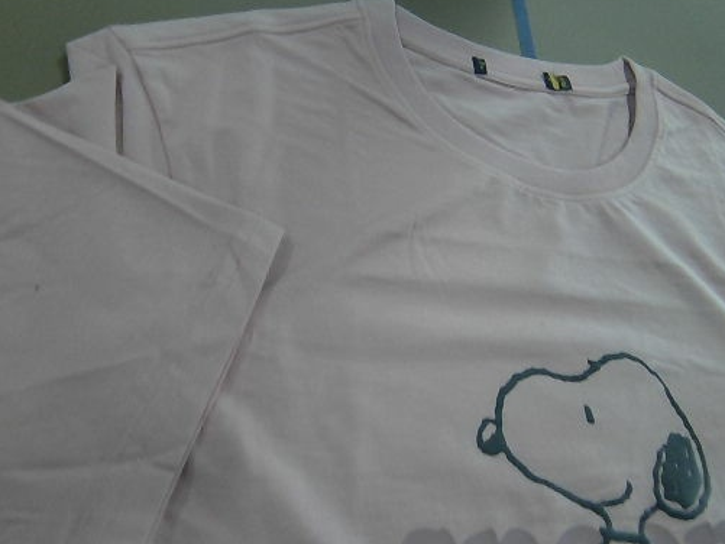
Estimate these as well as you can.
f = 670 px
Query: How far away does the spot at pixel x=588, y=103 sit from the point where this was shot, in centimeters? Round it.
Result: around 40 cm
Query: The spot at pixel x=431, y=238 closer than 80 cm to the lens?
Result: yep
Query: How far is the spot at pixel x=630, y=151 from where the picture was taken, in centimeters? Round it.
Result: around 40 cm
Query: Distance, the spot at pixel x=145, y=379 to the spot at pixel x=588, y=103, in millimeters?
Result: around 299 mm
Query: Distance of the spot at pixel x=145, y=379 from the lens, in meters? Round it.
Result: around 0.24 m
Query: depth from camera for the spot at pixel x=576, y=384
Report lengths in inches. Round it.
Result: around 12 in
